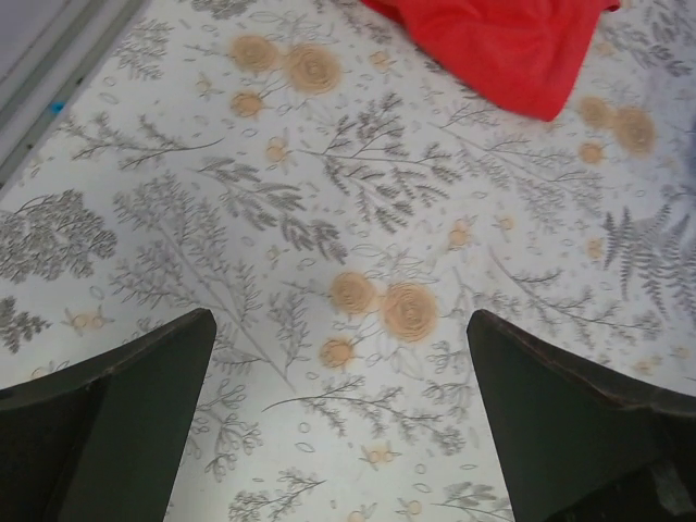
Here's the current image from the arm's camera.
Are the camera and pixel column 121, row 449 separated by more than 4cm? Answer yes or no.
yes
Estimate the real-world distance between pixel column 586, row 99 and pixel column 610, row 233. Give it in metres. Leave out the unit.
0.117
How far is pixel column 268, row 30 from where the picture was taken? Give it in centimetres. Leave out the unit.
29.5
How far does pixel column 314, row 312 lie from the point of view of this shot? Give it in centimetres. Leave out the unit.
26.5
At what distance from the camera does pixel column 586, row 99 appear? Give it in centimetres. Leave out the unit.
35.4
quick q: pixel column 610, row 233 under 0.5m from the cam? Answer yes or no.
yes
